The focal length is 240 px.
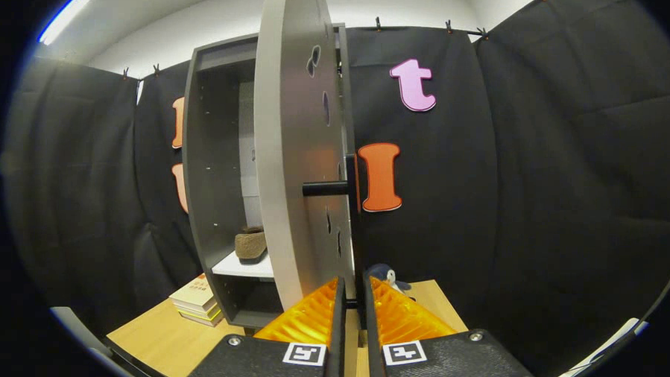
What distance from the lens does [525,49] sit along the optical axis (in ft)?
1.95

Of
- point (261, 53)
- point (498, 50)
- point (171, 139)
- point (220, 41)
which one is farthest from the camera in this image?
point (171, 139)

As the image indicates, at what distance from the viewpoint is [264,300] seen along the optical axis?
652 mm

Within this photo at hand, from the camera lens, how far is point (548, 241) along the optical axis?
0.64m

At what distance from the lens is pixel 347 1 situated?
3.750 ft

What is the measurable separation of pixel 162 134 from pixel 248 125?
66.1 cm

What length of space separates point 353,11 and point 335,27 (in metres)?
1.15

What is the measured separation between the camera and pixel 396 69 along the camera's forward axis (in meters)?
0.87

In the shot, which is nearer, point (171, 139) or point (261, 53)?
point (261, 53)

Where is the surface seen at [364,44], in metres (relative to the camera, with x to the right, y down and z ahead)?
(0.117, -0.713, 0.876)

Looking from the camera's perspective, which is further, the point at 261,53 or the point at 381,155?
the point at 381,155

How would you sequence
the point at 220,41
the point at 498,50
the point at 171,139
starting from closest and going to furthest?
the point at 220,41
the point at 498,50
the point at 171,139

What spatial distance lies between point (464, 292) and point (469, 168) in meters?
0.65

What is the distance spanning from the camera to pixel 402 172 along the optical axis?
90.1 centimetres

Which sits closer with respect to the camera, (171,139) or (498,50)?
(498,50)

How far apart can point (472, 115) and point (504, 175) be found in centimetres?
32.3

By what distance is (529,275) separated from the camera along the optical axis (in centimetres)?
71.1

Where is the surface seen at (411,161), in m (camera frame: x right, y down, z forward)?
(0.293, -0.118, 0.896)

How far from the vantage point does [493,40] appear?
739 mm

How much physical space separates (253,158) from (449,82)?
0.85 m

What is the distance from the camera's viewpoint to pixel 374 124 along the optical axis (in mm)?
893

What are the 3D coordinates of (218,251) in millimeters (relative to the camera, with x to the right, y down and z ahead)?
(-307, 191, 572)

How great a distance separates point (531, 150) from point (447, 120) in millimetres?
380
